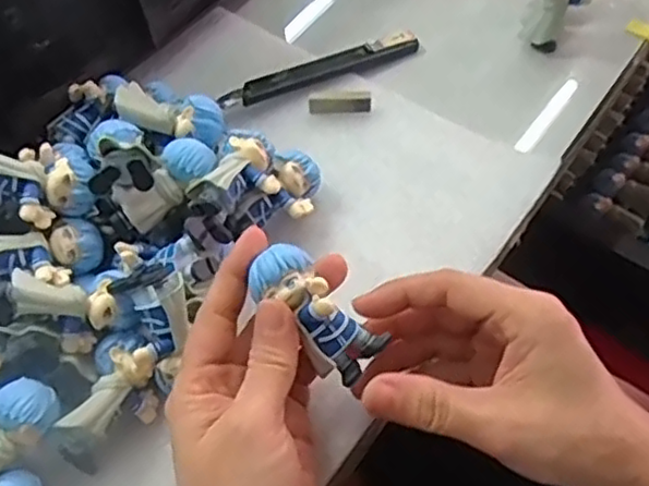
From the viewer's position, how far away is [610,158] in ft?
2.128

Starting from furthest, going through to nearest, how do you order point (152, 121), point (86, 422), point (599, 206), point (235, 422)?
1. point (599, 206)
2. point (152, 121)
3. point (86, 422)
4. point (235, 422)

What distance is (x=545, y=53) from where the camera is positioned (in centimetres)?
45.9

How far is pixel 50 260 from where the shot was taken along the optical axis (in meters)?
0.332

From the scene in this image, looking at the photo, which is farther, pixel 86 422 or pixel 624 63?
pixel 624 63

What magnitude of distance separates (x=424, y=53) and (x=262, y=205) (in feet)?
0.567

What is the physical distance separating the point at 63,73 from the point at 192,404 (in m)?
0.250

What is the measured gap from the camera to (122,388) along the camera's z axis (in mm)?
315

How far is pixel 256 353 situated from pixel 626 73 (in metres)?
0.325

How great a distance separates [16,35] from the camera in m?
0.394

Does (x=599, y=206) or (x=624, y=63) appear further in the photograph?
(x=599, y=206)

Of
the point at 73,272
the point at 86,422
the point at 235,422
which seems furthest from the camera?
the point at 73,272

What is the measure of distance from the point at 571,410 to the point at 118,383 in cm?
19.0

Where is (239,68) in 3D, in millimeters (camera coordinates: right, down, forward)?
(-54, -112, 454)

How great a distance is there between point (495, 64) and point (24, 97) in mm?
291

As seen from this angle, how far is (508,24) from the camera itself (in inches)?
18.77

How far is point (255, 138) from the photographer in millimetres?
367

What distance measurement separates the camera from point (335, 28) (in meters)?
0.485

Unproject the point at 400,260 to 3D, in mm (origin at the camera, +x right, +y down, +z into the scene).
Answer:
(39, 9, 370)

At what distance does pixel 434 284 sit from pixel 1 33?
27.4 centimetres

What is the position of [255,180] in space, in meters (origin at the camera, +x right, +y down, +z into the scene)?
(-0.034, -0.031, 0.356)

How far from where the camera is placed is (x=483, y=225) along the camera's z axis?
37.7 centimetres

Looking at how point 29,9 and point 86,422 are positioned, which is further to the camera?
point 29,9
